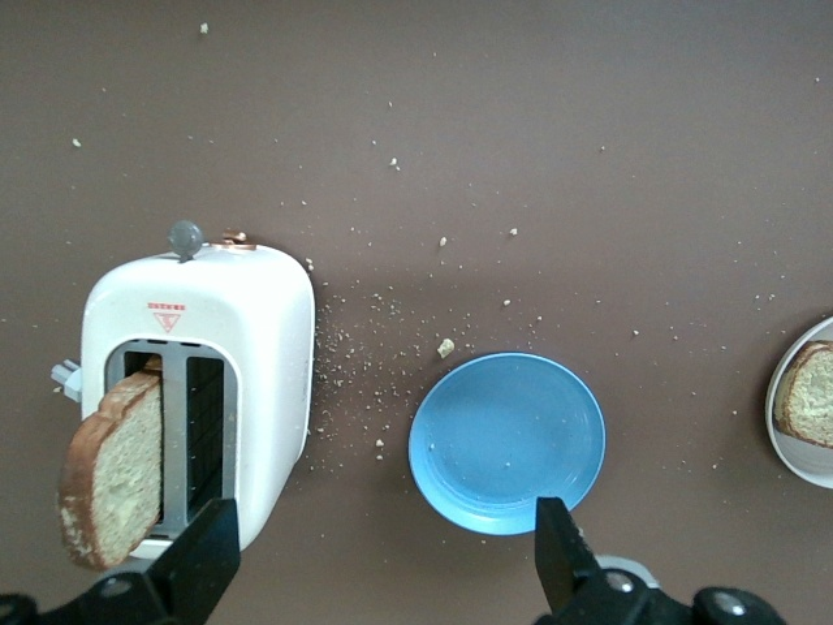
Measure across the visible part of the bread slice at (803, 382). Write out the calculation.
Physical span ≈ 9.3 cm
Edges: (803, 348), (803, 439)
Span in pixels = 439 - 348 = 91 px
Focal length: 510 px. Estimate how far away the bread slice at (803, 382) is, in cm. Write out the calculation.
Distance = focal length · physical span / span in pixels = 510 · 9.3 / 91 = 52.1 cm
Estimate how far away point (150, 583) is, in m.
0.107
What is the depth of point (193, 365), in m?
0.349
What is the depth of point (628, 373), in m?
0.516
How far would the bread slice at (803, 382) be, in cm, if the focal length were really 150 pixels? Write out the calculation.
Distance = focal length · physical span / span in pixels = 150 · 9.3 / 91 = 15.3 cm
